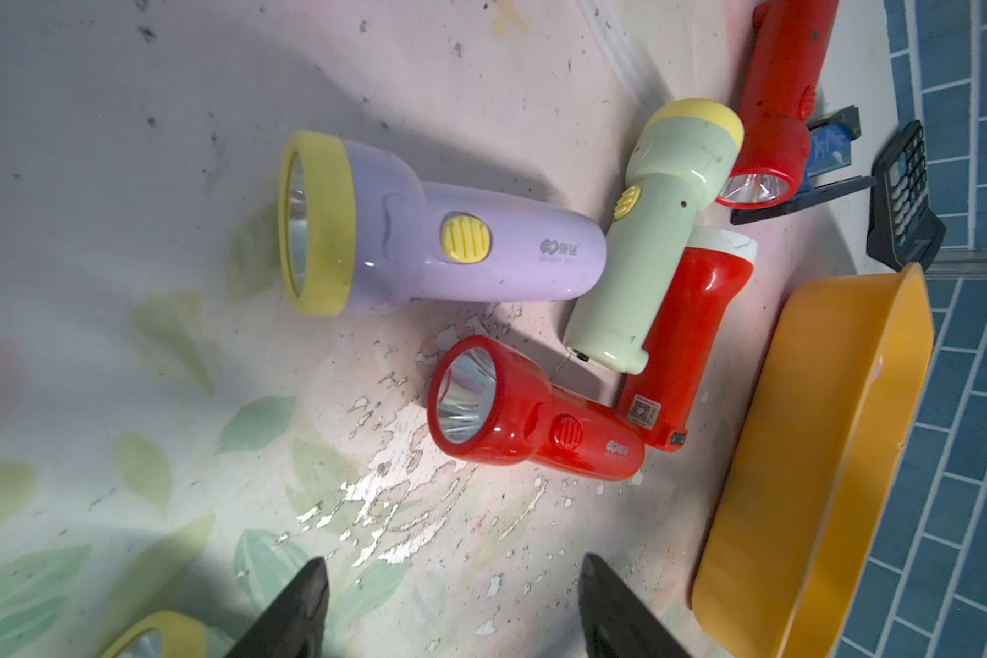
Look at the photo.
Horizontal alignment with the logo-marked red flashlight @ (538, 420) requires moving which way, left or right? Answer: right
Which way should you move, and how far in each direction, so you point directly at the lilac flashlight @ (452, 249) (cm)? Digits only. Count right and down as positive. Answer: (0.0, -6.3)
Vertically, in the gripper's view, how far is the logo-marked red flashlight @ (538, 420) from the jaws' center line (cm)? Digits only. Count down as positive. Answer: -0.7
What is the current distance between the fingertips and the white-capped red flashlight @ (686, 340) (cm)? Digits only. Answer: 18.0
